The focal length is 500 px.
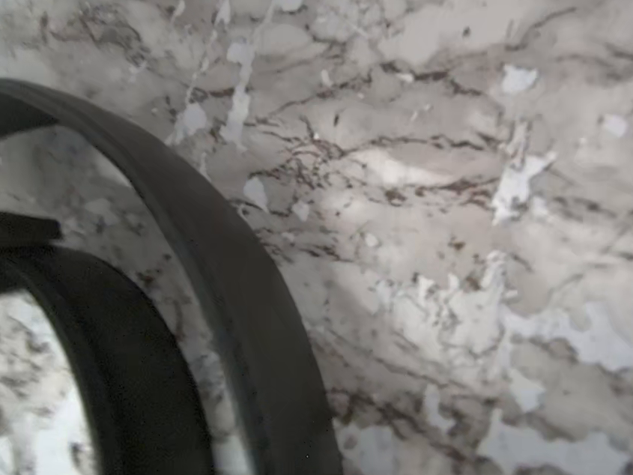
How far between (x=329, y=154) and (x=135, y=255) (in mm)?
63

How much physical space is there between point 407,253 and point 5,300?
0.435ft

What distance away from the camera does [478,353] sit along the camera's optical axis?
0.104 metres

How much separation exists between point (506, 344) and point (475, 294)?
1.1cm

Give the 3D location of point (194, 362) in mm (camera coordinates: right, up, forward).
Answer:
(-32, -31, 131)

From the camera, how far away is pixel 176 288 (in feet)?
0.448

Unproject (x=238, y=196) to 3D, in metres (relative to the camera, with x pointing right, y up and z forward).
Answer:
(-0.020, 0.010, 0.131)

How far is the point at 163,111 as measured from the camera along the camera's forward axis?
0.145m

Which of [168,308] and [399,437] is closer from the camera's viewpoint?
[399,437]

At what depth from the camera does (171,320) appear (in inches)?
5.35

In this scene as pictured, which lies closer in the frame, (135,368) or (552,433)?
(552,433)

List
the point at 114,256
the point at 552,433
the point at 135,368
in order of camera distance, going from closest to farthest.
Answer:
the point at 552,433 → the point at 135,368 → the point at 114,256

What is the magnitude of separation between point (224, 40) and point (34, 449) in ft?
0.415

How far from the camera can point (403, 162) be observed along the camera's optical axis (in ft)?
0.375

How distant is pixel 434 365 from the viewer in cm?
10.7

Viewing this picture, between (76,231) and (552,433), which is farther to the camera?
(76,231)

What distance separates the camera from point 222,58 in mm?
138

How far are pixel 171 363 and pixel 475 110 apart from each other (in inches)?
3.62

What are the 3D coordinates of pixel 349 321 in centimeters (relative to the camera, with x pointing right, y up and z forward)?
(0.8, -1.8, 11.6)

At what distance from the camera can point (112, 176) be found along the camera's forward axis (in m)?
0.150

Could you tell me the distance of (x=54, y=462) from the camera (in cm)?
14.8

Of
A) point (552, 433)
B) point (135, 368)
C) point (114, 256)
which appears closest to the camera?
point (552, 433)

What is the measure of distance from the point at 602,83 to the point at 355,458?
0.293 ft
